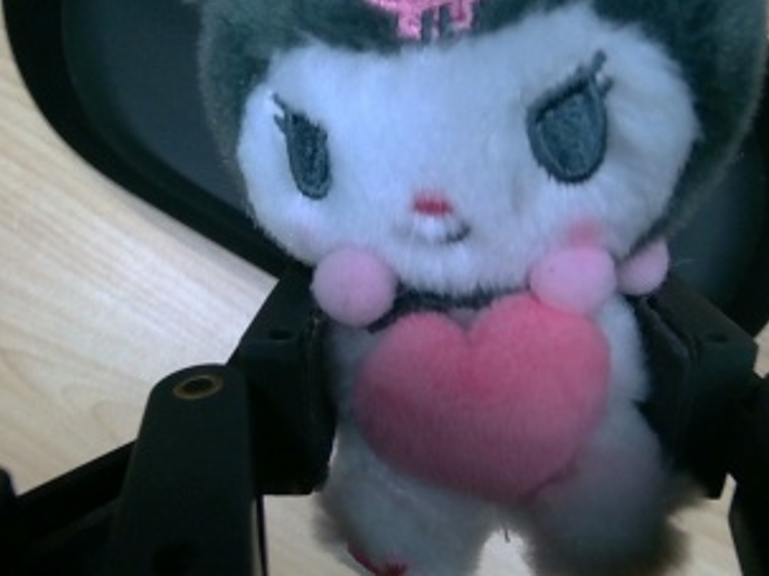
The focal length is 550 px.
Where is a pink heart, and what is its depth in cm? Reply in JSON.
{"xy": [478, 399], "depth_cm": 7.1}
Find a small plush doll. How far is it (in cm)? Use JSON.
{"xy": [478, 117], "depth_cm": 6.6}
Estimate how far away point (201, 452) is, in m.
0.060
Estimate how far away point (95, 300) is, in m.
0.226
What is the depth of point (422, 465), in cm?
7.5
